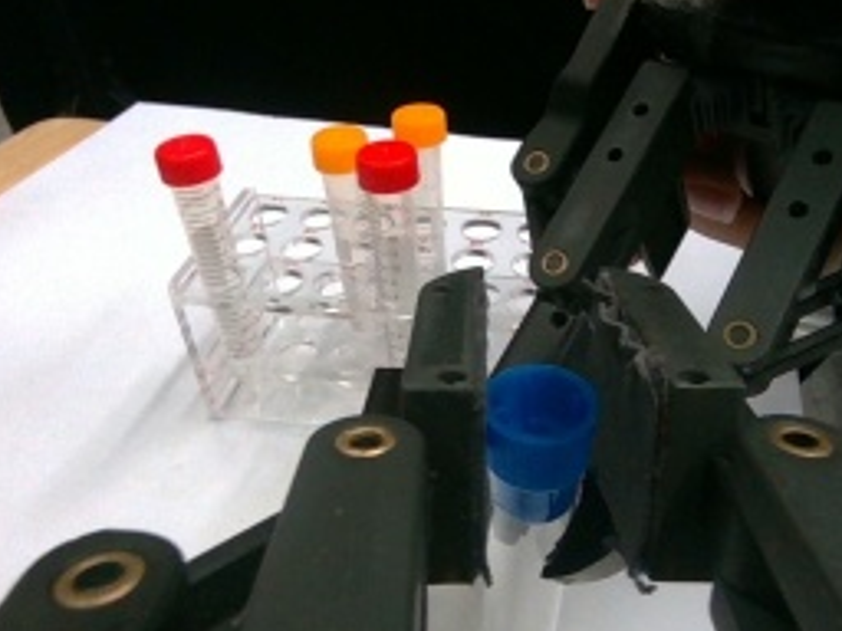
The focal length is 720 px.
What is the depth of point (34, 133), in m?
0.593
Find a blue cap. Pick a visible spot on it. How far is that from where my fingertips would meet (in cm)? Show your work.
Where the fingertips would meet: pixel (534, 354), depth: about 11.4 cm
Blue cap: pixel (544, 402), depth: about 9.3 cm
Ahead = object depth - fingertip depth = 9.3 - 11.4 = -2.1 cm
Right of the fingertips: about 0.0 cm
Down from the fingertips: about 0.5 cm
Total distance = sqrt(ahead^2 + right^2 + down^2) = sqrt((-2.1)^2 + 0.0^2 + 0.5^2) = 2.2 cm
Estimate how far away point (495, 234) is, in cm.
30.8
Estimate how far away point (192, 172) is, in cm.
24.5
